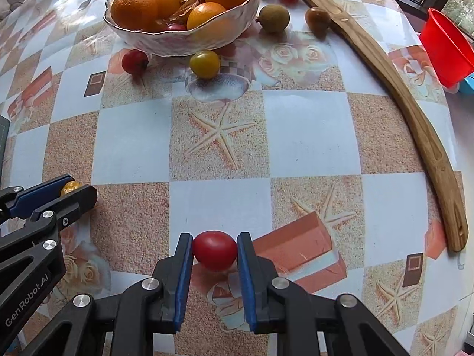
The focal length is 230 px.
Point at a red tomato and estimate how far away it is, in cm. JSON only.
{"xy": [215, 249], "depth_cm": 10.7}
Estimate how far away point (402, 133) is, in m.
0.13
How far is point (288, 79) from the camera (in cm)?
14.8
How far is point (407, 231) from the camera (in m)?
0.12
